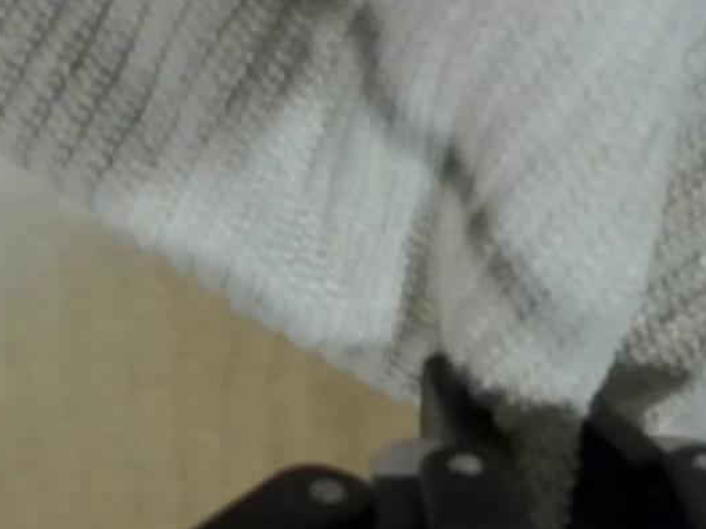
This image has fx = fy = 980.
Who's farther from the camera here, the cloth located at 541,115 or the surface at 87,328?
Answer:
surface at 87,328
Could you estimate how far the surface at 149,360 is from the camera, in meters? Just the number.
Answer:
0.191
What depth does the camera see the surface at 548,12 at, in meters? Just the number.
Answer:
0.147
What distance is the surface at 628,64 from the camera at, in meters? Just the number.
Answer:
0.148
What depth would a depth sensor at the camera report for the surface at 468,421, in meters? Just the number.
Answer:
0.147
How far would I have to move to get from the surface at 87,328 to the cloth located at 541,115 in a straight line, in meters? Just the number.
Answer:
0.096
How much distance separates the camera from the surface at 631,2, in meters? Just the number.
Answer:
0.146
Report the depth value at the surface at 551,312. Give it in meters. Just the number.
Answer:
0.146
